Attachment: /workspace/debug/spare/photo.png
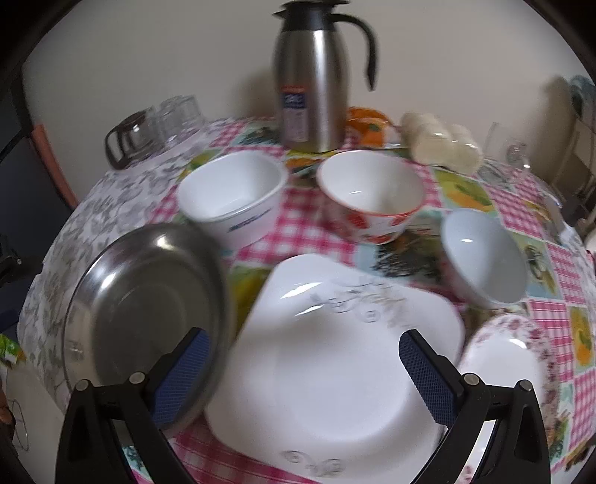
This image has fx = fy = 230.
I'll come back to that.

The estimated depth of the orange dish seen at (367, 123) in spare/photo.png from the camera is 0.33 m.
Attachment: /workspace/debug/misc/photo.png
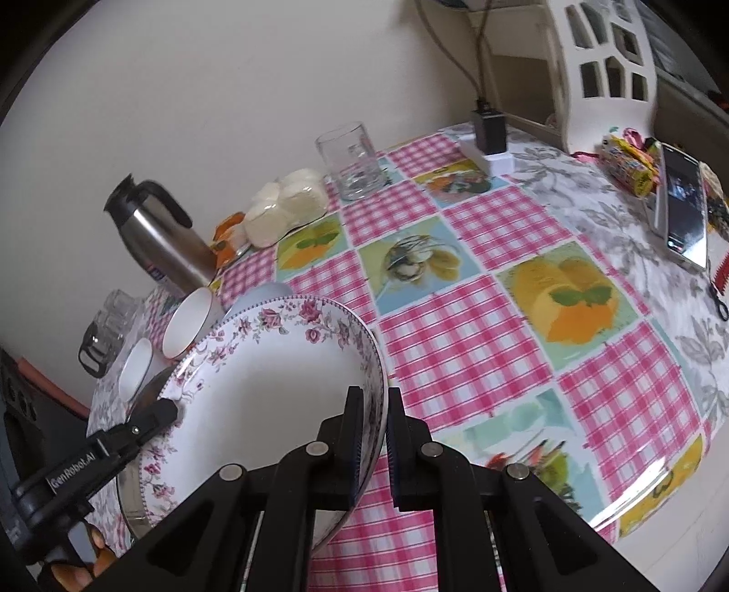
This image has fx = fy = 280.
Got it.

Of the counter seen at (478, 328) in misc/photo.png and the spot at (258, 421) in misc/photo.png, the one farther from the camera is the counter seen at (478, 328) in misc/photo.png.
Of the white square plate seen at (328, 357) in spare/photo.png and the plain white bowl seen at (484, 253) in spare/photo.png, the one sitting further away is the plain white bowl.
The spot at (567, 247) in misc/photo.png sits 0.24 m from the camera.
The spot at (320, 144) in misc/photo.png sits 0.36 m from the camera.
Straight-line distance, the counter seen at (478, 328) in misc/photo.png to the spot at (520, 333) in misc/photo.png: 0.04 m.
